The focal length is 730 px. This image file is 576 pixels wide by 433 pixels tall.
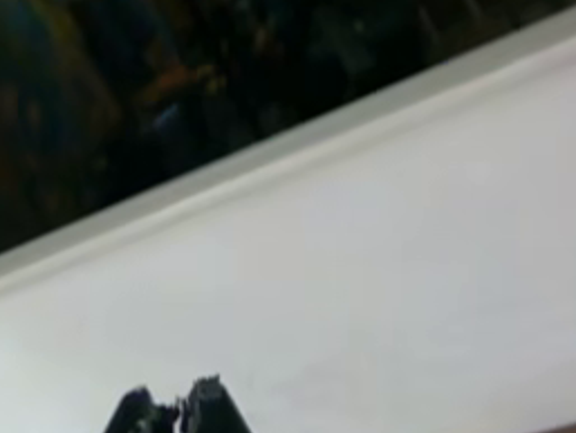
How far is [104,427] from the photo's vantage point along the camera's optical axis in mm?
793

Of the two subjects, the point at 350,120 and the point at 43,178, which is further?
the point at 43,178

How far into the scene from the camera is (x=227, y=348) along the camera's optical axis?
742mm

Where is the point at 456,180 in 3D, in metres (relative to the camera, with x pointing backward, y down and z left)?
(-0.663, -0.032, -0.141)

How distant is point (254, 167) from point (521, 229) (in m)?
0.24

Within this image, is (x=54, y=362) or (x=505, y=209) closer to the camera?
(x=505, y=209)

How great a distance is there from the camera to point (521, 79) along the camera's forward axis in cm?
62.8

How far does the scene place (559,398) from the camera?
2.476 feet

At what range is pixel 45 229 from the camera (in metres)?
0.76

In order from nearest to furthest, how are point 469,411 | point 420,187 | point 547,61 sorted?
point 547,61
point 420,187
point 469,411

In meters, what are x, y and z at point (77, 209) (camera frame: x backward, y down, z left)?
(-0.747, -0.007, 0.223)

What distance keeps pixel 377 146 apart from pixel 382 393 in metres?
0.26

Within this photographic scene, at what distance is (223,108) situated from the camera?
0.70 m

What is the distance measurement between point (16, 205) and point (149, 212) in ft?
0.55

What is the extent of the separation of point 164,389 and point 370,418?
0.21 m

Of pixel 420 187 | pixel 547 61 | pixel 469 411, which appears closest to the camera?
pixel 547 61

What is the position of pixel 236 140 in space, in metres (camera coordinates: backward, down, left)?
(-0.716, -0.075, 0.052)

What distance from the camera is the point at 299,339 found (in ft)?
2.41

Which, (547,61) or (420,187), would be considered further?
(420,187)

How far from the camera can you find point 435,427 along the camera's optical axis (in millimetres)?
776

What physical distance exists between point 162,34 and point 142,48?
0.079ft

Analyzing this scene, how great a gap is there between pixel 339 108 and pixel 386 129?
6.3 centimetres

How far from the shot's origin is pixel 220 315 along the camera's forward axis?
725 mm
